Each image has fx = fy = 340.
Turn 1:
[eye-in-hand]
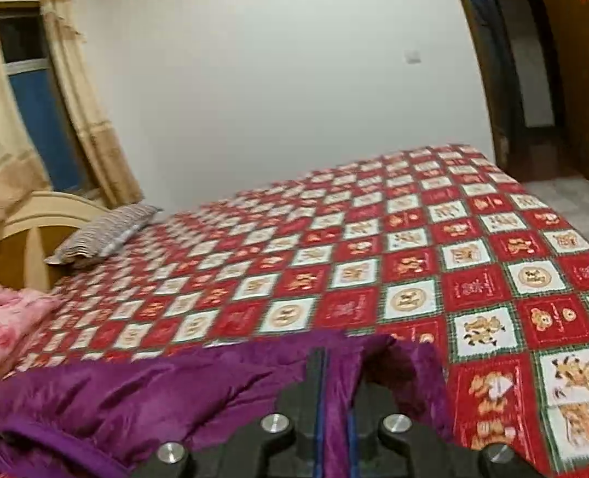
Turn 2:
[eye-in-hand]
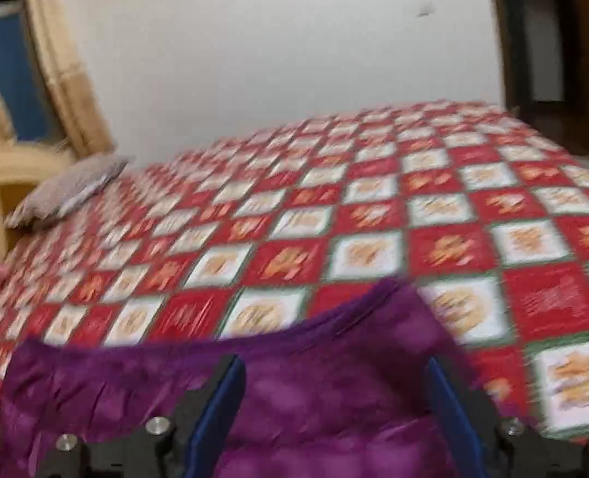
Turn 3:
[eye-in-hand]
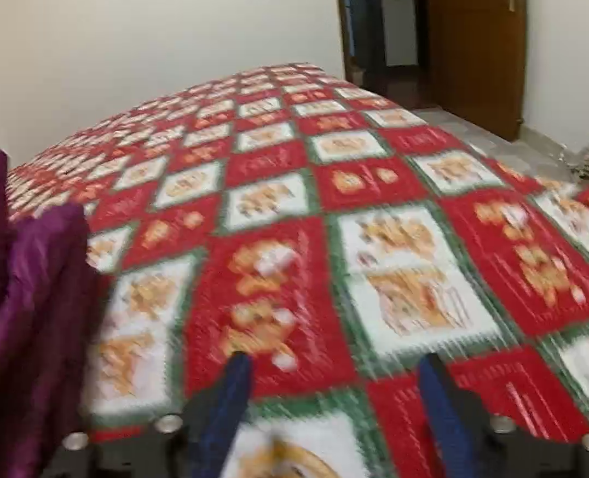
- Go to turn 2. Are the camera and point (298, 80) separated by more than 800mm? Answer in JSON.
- {"value": true}
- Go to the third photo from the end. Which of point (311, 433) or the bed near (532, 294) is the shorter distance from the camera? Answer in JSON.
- {"value": "point (311, 433)"}
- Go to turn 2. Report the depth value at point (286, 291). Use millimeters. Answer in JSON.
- {"value_mm": 360}
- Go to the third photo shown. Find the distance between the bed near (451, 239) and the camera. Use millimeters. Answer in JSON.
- {"value_mm": 208}
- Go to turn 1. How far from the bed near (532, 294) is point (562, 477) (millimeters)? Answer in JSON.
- {"value_mm": 255}
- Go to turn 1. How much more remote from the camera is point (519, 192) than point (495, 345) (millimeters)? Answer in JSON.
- {"value_mm": 311}
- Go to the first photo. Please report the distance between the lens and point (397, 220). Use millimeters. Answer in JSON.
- {"value_mm": 691}
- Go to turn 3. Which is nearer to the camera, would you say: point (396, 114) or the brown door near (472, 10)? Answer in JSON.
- {"value": "point (396, 114)"}
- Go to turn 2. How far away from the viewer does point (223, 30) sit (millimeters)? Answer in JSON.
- {"value_mm": 1643}
